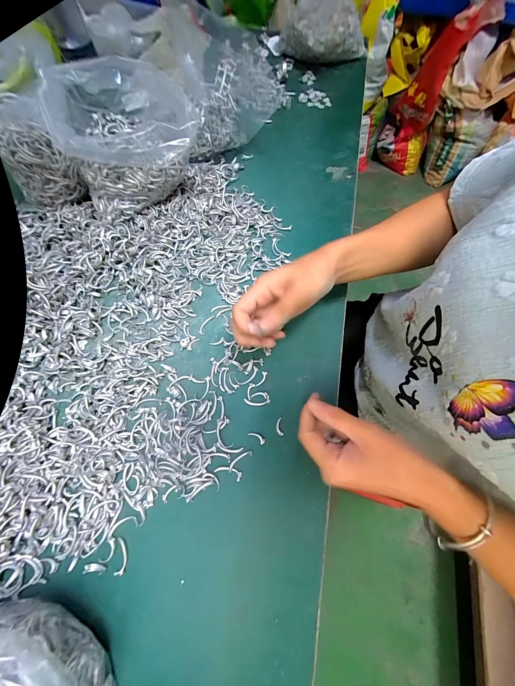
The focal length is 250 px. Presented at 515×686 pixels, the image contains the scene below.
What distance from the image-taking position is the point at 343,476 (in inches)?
7.85

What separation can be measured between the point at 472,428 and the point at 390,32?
176.4 centimetres

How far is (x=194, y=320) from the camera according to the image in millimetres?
337

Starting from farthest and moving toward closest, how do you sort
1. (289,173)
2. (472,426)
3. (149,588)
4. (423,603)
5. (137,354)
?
(423,603) > (289,173) > (137,354) > (149,588) > (472,426)

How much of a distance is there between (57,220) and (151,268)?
0.547 feet

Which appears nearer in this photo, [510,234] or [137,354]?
[510,234]

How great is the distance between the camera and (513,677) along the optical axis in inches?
23.28

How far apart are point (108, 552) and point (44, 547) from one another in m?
0.062

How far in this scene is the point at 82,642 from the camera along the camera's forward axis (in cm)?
20.3

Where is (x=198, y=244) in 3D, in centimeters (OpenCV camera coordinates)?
(-8.7, -14.4, 37.0)

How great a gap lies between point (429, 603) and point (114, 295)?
1.221m

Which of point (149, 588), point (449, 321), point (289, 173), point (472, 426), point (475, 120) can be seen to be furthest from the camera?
point (475, 120)

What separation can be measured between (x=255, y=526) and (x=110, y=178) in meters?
0.467

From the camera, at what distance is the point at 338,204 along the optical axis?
1.341 feet

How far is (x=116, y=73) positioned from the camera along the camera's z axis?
286mm

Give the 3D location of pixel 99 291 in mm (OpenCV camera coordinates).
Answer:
(-217, -71, 348)

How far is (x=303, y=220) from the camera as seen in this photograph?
0.401 m

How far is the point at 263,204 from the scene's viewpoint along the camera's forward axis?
404mm

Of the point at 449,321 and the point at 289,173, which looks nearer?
the point at 449,321

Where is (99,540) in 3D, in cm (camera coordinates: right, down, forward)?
(-15.6, 19.5, 24.8)

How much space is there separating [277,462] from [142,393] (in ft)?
0.574

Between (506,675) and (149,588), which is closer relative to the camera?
(149,588)

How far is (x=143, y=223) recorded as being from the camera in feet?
1.236
